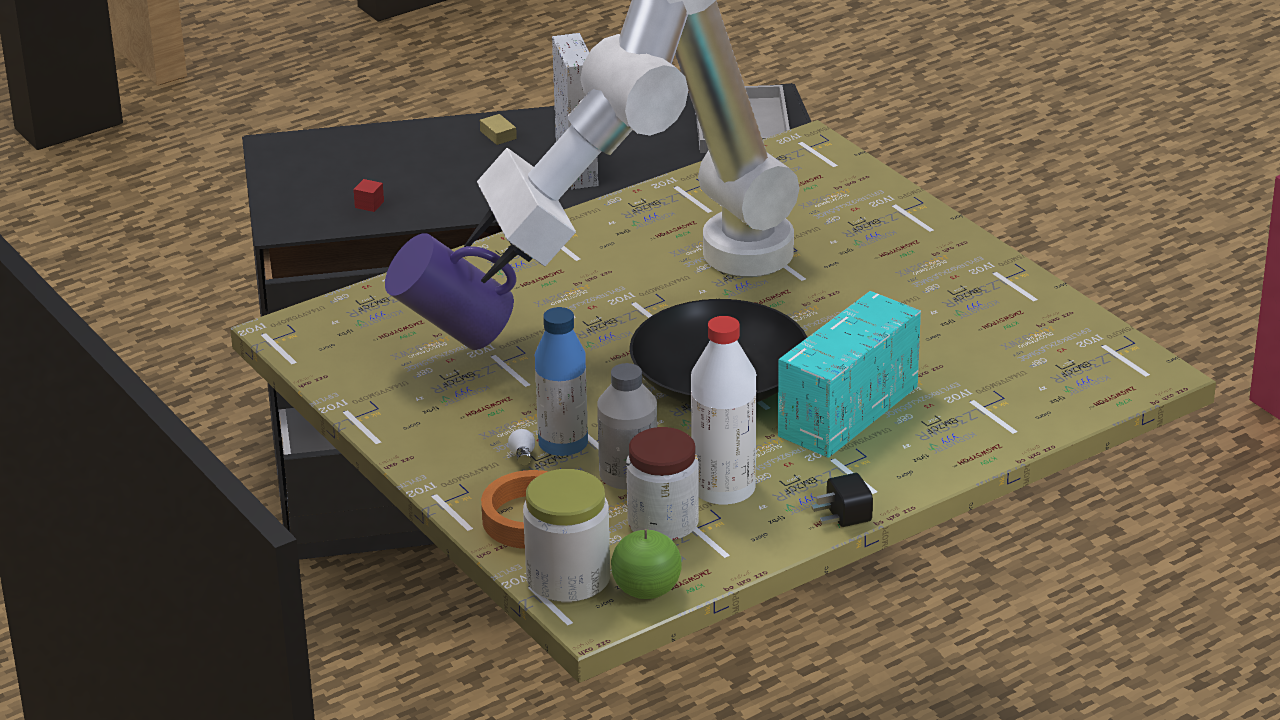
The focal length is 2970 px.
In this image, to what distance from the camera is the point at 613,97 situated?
9.827 feet

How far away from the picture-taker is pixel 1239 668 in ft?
12.806

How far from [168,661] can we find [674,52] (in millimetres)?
803

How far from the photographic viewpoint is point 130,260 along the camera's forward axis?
4.802m

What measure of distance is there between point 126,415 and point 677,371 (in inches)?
26.60

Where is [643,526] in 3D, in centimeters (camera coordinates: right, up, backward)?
(0.3, -16.0, -285.5)

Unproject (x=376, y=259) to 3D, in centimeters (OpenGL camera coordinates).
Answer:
(-35.5, 13.5, -400.5)

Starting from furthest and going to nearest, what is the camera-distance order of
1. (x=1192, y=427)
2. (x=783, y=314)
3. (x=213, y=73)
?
1. (x=213, y=73)
2. (x=1192, y=427)
3. (x=783, y=314)

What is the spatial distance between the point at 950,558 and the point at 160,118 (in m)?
1.809

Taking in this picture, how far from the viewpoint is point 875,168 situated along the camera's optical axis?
345.8cm

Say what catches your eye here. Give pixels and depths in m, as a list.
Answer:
- bottle (724,416): 2.856 m
- charger (846,501): 2.859 m

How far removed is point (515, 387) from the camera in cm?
309.1

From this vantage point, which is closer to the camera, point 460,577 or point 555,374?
point 555,374

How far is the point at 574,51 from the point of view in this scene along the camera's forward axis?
12.765ft

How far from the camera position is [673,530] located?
2.852 meters

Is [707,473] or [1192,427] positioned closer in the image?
[707,473]

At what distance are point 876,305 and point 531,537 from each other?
1.613ft

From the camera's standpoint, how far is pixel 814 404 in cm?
295.4
